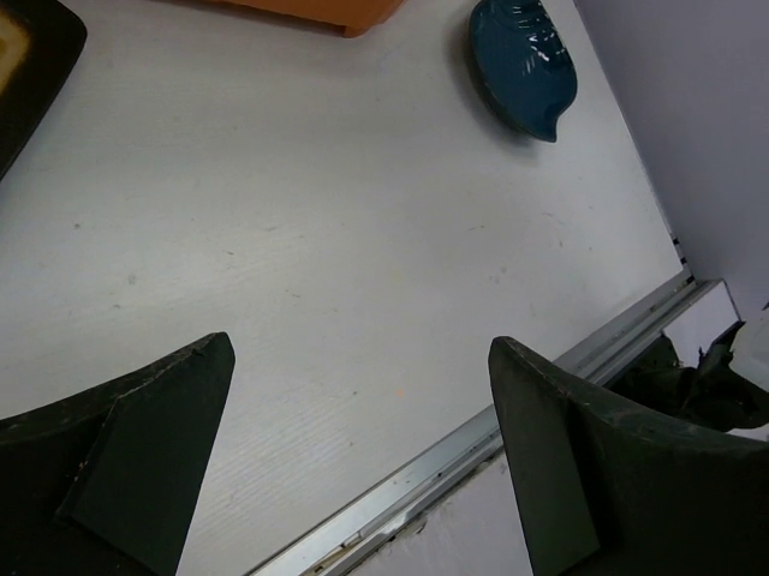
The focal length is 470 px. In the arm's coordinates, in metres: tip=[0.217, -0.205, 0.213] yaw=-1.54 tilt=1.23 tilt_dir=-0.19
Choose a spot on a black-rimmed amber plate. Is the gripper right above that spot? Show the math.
Black-rimmed amber plate: at (41, 35)
Spot straight below the gripper: (214, 387)
Offset right in the picture ≈ -0.128 m
Offset up in the picture ≈ 0.201 m
Picture right, in the arm's axes = (cos(yaw), sin(yaw)) = (cos(-1.54), sin(-1.54)) = (0.031, -1.000)
Picture up, in the arm's axes = (-sin(yaw), cos(yaw)) = (1.000, 0.031)
Move = offset right * picture right + offset up * picture up = -0.128 * (0.031, -1.000) + 0.201 * (1.000, 0.031) = (0.197, 0.134) m
Target = tip + move = (0.217, -0.205) + (0.197, 0.134) = (0.414, -0.071) m
Length of the move = sqrt(0.197^2 + 0.134^2) = 0.238 m
Lined up (within 0.02 m)? 0.238 >= 0.02, so no
